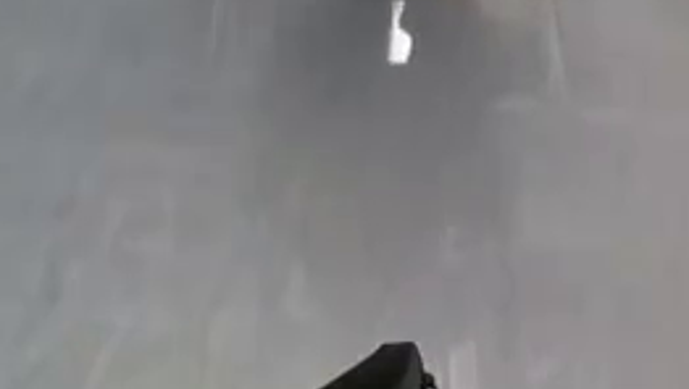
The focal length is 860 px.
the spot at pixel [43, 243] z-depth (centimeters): 28.8
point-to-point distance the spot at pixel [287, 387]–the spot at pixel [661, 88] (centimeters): 22.4
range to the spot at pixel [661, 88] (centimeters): 37.6
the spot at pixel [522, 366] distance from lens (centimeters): 27.6
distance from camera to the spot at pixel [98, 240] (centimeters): 29.0
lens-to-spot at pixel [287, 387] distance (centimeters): 26.4
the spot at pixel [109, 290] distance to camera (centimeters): 27.9
